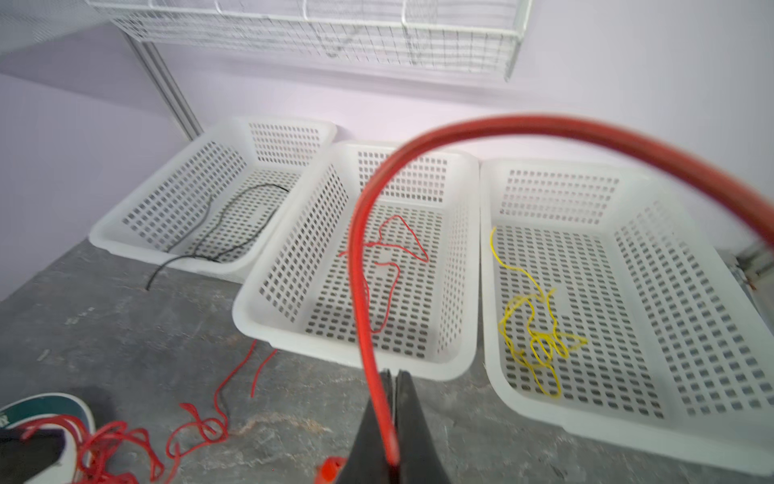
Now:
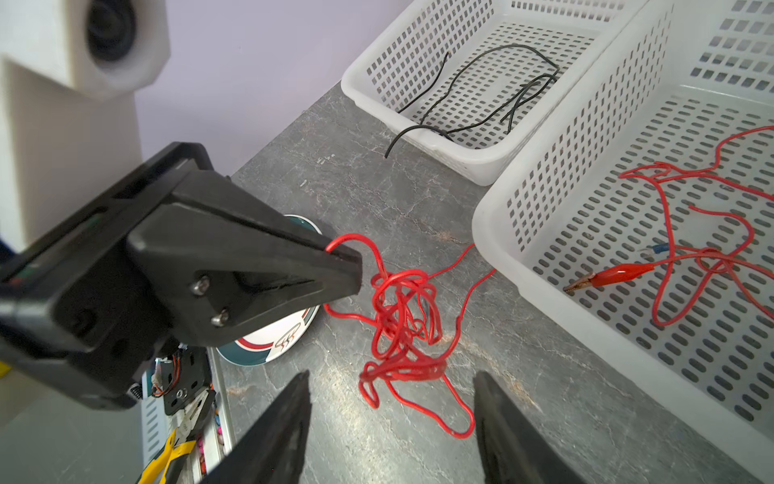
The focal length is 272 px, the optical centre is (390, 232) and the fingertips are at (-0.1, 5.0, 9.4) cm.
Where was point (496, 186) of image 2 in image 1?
[247, 282]
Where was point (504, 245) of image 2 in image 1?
[268, 322]
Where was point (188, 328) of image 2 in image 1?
out of view
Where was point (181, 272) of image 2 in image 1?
out of view
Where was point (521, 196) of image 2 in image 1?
[271, 283]
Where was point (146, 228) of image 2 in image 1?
out of view
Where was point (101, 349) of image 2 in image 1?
out of view
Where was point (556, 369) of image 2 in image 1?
[334, 393]
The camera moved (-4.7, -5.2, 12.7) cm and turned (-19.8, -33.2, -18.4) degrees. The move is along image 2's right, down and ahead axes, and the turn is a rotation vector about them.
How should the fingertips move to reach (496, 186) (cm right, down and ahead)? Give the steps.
Match in image 1: (247, 282)
Lens distortion: small
Corrected for the turn = (247, 282) rotated by (19.8, 33.2, 18.4) degrees = (422, 167)
Disparity in x = 422 - 496 = -74 px
Pixels from centre = 422 - 390 = 32 px
Depth = (focal length * move right - pixels from centre * move ahead) / disparity = (272 * (-4.7) - 32 * 12.7) / (-74) = (-1278.4 - 406.4) / (-74) = -1684.8 / (-74) = 22.8 cm
Right of the camera ≈ 8.8 cm
Down from the camera ≈ -3.6 cm
Offset = (right, down, depth) - fingertips = (8.8, -3.6, 22.8) - (-0.1, 5.0, 9.4) = (8.9, -8.6, 13.4) cm
Between the fingers? no
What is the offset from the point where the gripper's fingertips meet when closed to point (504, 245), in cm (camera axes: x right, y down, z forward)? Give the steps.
Match in image 1: (268, 322)
Lens distortion: small
Corrected for the turn = (268, 322) rotated by (19.8, 33.2, 18.4) degrees = (429, 207)
Disparity in x = 429 - 504 = -75 px
Pixels from centre = 429 - 390 = 39 px
Depth = (focal length * move right - pixels from centre * move ahead) / disparity = (272 * (-4.7) - 39 * 12.7) / (-75) = (-1278.4 - 495.3) / (-75) = -1773.7 / (-75) = 23.6 cm
Right of the camera = (x - centre x) * depth / focal length = (504 - 390) * 23.6 / 272 = 9.9 cm
Down from the camera = (y - centre y) * depth / focal length = (245 - 232) * 23.6 / 272 = 1.1 cm
Offset = (right, down, depth) - fingertips = (9.9, 1.1, 23.6) - (-0.1, 5.0, 9.4) = (10.0, -3.9, 14.2) cm
Between the fingers? no
